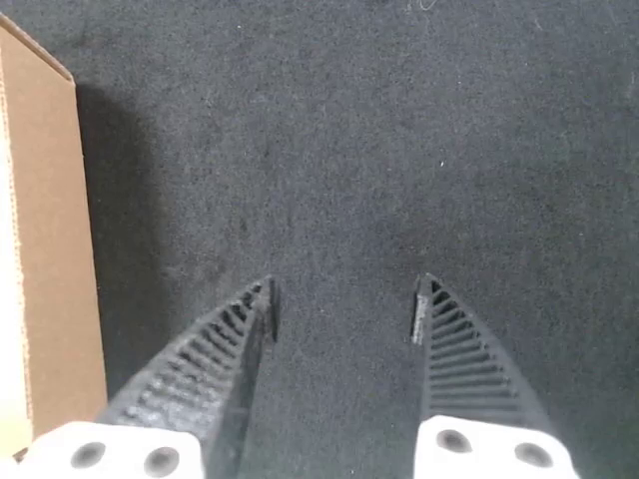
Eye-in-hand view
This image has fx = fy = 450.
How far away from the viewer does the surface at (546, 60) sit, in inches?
7.6 in.
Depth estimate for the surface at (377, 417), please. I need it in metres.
0.178 m.
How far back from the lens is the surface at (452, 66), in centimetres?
19.5 cm.
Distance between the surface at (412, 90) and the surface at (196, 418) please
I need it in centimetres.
16.0 cm.
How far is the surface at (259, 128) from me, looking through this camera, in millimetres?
198 mm.
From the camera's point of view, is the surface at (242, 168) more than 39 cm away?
No.
